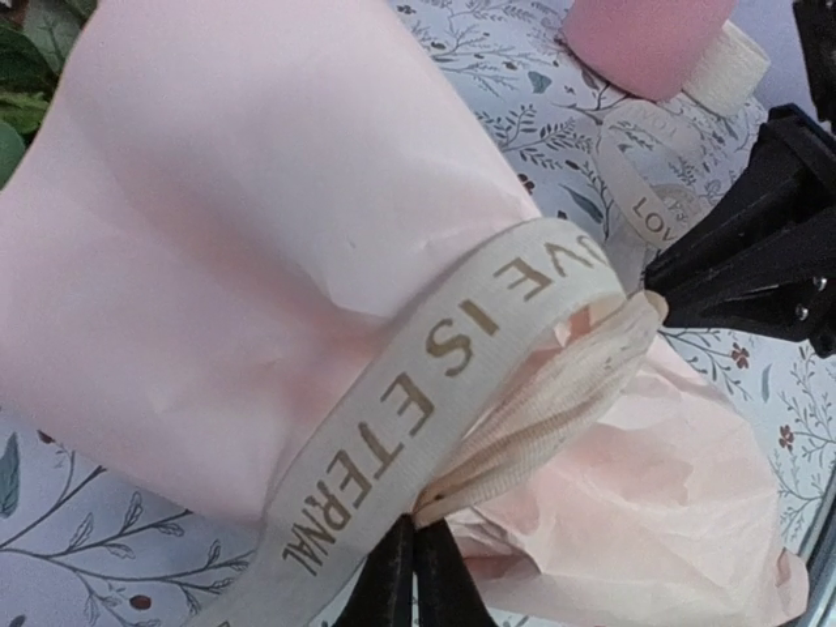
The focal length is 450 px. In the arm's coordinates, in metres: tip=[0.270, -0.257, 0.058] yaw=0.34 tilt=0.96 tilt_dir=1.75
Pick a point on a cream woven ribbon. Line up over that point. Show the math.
Cream woven ribbon: at (399, 425)
Where the gripper would land: (380, 530)
Gap right in the image ≈ -0.008 m, ignoring height (the point only appears right of the landing spot because of the viewpoint)
Gap up in the image ≈ 0.021 m
Image right, in the arm's axes = (cos(yaw), sin(yaw)) = (cos(0.34), sin(0.34)) = (0.943, 0.333)
Image up, in the arm's axes = (-sin(yaw), cos(yaw)) = (-0.333, 0.943)
Move = gap right × image right + gap up × image up = -0.008 × (0.943, 0.333) + 0.021 × (-0.333, 0.943) = (-0.015, 0.017) m
Goal = tip + move = (0.270, -0.257) + (-0.015, 0.017) = (0.255, -0.240) m
Length of the move = √((-0.015)² + 0.017²) = 0.023 m
Lined up before the move (within 0.02 m)? 0.023 ≥ 0.02, so no
